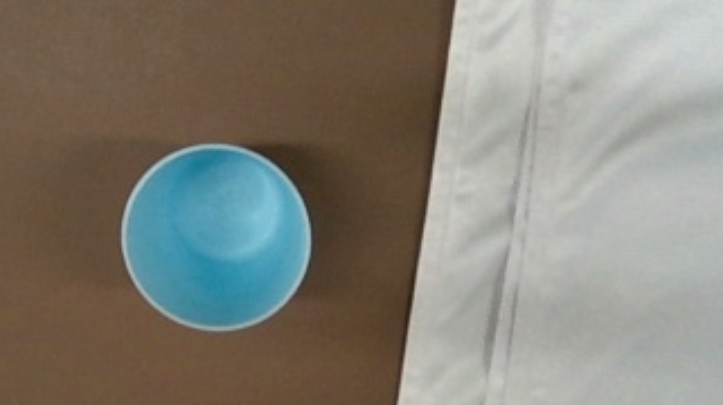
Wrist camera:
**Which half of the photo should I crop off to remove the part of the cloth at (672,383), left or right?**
right

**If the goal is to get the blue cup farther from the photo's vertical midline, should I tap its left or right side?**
right

